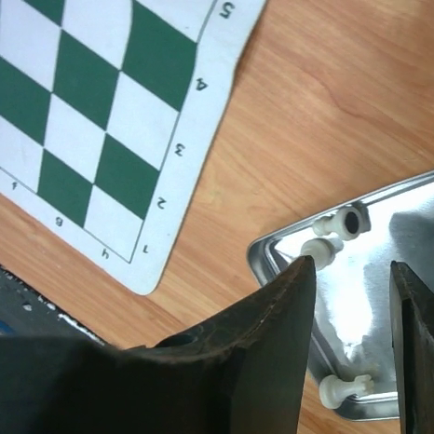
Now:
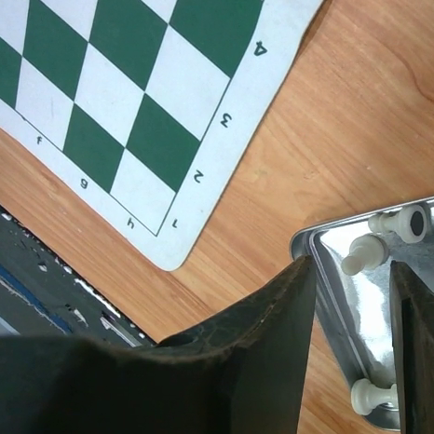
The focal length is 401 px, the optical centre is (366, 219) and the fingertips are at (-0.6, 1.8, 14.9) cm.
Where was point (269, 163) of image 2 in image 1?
[222, 184]
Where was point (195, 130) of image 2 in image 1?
[153, 162]
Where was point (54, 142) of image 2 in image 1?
[28, 186]
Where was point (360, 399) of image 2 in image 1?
[328, 393]
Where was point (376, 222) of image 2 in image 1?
[319, 225]
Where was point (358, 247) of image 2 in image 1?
[306, 250]
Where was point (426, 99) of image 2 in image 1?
[345, 113]
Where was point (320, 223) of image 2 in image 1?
[271, 232]
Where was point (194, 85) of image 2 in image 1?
[148, 121]
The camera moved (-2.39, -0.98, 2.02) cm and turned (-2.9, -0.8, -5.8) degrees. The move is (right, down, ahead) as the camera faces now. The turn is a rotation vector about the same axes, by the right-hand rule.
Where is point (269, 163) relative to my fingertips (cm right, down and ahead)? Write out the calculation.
Match in image 1: (222, 184)
Lens distortion: small
Corrected for the turn = (222, 184) rotated by (2.9, 0.8, 5.8) degrees = (233, 150)
Shift in x = 233 - 269 = -36 px
Pixels from centre = 233 - 366 = -133 px
Depth = (focal length × move right - pixels from centre × move ahead) / shift = (401 × (-2.39) - (-133) × 2.02) / (-36) = (-958.39 - (-268.66)) / (-36) = -689.73 / (-36) = 19.2 cm
Right of the camera = (x - centre x) × depth / focal length = (269 - 366) × 19.2 / 401 = -4.6 cm
Down from the camera = (y - centre y) × depth / focal length = (163 - 219) × 19.2 / 401 = -2.7 cm
From the fingertips = (right, down, depth) - fingertips = (-4.6, -2.7, 19.2) - (-0.6, 1.8, 14.9) = (-4.0, -4.5, 4.3) cm
Would the fingertips close on that exact spot? no
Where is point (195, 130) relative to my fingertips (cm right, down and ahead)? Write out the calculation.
Match in image 1: (153, 162)
Lens distortion: small
Corrected for the turn = (153, 162) rotated by (2.9, 0.8, 5.8) degrees = (166, 121)
Shift in x = 166 - 195 = -29 px
Pixels from centre = 166 - 366 = -200 px
Depth = (focal length × move right - pixels from centre × move ahead) / shift = (401 × (-2.39) - (-200) × 2.02) / (-29) = (-958.39 - (-404)) / (-29) = -554.39 / (-29) = 19.1 cm
Right of the camera = (x - centre x) × depth / focal length = (195 - 366) × 19.1 / 401 = -8.1 cm
Down from the camera = (y - centre y) × depth / focal length = (130 - 219) × 19.1 / 401 = -4.2 cm
From the fingertips = (right, down, depth) - fingertips = (-8.1, -4.2, 19.1) - (-0.6, 1.8, 14.9) = (-7.5, -6.0, 4.2) cm
Would the fingertips close on that exact spot? no
